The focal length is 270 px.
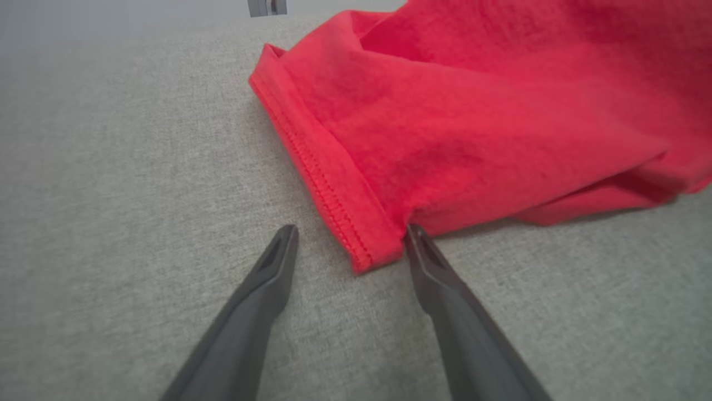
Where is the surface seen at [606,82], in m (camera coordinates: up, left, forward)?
(0.074, -0.142, 0.147)

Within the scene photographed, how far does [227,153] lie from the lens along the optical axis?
12.8 centimetres

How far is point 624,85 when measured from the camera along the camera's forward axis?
148 mm

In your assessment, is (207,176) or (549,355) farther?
(207,176)

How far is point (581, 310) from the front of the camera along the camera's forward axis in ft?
0.334

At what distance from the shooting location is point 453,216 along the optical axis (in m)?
0.105

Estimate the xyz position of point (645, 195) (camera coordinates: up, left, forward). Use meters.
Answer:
(0.008, -0.140, 0.125)

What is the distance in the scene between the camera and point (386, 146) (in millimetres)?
105

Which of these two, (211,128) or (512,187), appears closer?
(512,187)

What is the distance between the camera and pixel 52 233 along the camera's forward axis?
0.099m

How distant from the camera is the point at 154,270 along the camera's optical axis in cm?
9.5

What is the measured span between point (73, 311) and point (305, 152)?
0.315ft

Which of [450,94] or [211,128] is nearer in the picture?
[450,94]

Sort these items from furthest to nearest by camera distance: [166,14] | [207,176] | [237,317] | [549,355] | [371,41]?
[166,14] → [371,41] → [207,176] → [549,355] → [237,317]

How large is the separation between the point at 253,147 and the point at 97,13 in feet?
1.823

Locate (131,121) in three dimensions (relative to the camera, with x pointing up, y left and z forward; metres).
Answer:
(0.048, 0.117, 0.138)

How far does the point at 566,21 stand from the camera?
5.81 inches

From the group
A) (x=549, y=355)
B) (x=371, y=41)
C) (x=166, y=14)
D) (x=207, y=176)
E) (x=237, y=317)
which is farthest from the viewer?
(x=166, y=14)

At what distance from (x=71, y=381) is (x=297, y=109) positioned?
0.391 ft

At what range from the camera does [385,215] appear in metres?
0.102

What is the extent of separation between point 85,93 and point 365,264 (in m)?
0.197

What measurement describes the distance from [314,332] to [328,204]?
4.4cm

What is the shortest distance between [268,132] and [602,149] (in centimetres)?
14.5
